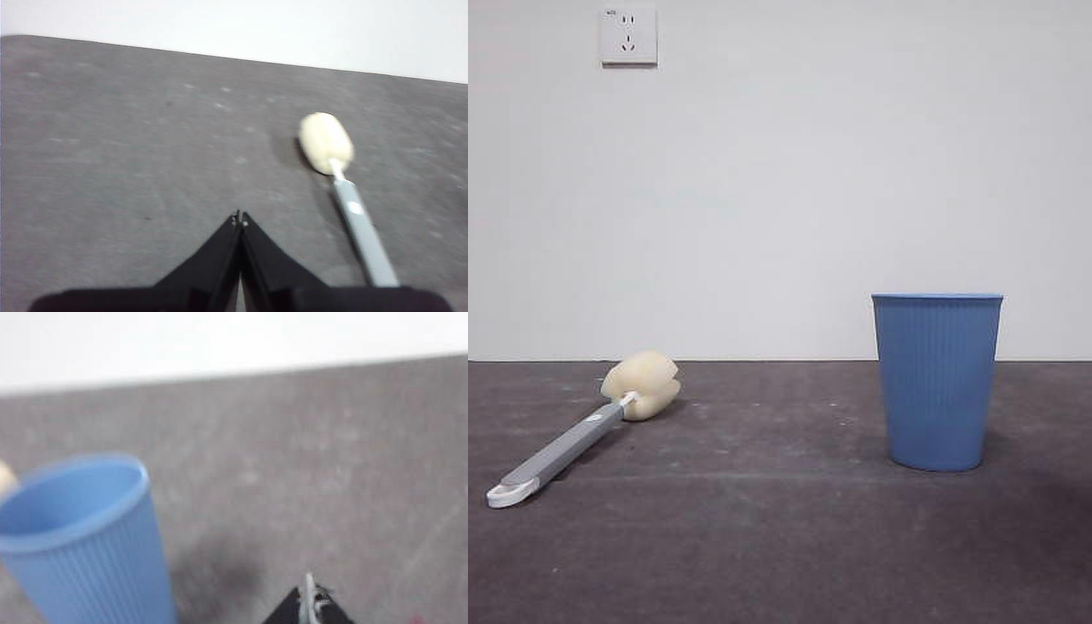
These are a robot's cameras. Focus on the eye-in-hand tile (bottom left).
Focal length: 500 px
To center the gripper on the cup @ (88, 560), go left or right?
left
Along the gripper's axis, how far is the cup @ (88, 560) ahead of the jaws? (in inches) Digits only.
4
